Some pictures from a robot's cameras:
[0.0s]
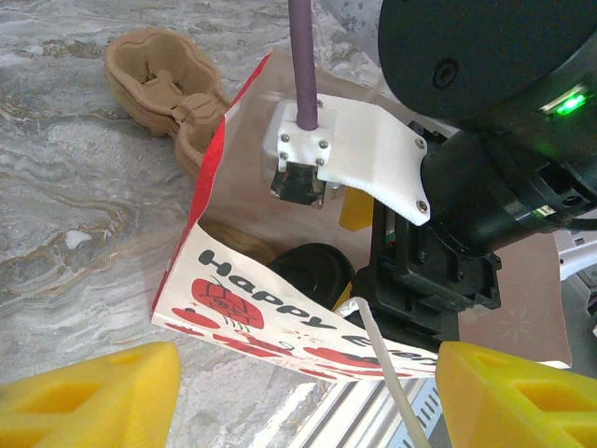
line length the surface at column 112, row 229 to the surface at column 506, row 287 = 36 centimetres
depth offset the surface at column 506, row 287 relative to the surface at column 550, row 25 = 18 centimetres
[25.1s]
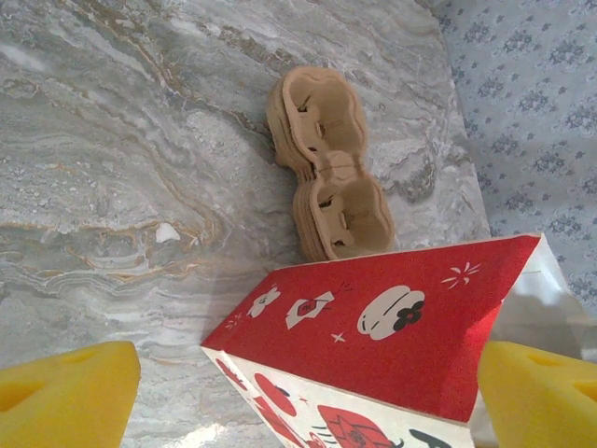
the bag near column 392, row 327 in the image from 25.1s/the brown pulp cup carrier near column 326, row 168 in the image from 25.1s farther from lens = The brown pulp cup carrier
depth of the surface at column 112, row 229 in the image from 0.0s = 37 centimetres
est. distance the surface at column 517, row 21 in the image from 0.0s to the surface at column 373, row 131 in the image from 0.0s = 9 centimetres
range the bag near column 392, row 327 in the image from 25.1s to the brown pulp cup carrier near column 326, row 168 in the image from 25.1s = 21 centimetres
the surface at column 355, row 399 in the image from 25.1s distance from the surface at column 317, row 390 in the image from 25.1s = 3 centimetres
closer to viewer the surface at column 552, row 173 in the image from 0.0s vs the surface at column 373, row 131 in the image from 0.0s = The surface at column 552, row 173 in the image from 0.0s
